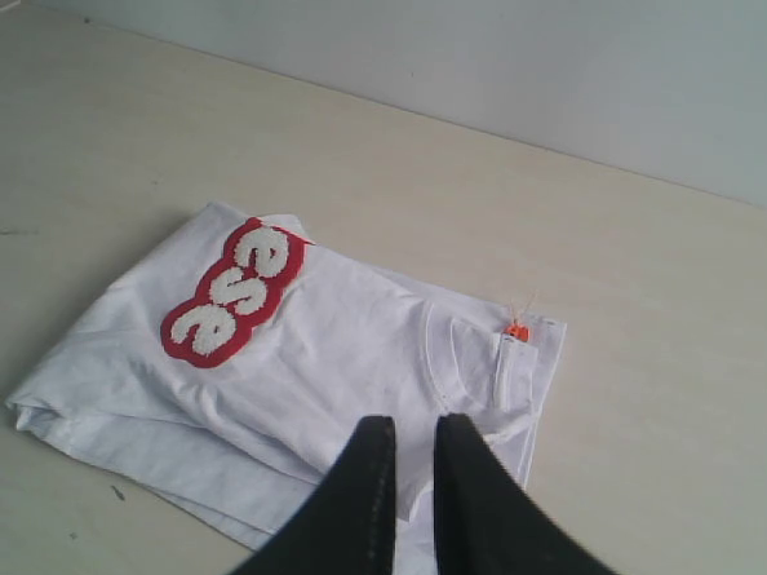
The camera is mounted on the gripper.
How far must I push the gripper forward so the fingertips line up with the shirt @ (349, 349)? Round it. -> Estimated 30 cm.
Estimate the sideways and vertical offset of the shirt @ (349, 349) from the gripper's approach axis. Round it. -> Move 4 cm to the left and 12 cm down.
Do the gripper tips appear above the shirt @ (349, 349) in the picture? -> No.
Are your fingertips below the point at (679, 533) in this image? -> No.
